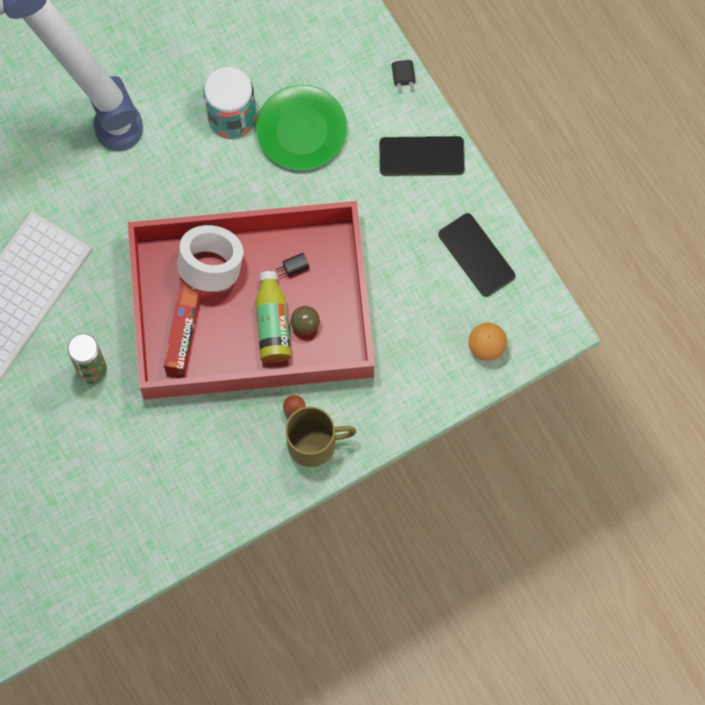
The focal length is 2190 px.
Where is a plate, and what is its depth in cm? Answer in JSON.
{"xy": [301, 127], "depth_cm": 391.1}
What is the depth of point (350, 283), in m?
3.830
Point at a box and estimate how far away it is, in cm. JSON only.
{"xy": [182, 328], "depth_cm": 376.1}
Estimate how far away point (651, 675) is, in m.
4.299
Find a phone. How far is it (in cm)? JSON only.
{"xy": [421, 156], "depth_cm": 389.0}
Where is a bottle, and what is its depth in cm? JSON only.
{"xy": [272, 320], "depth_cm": 375.5}
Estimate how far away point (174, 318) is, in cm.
376.7
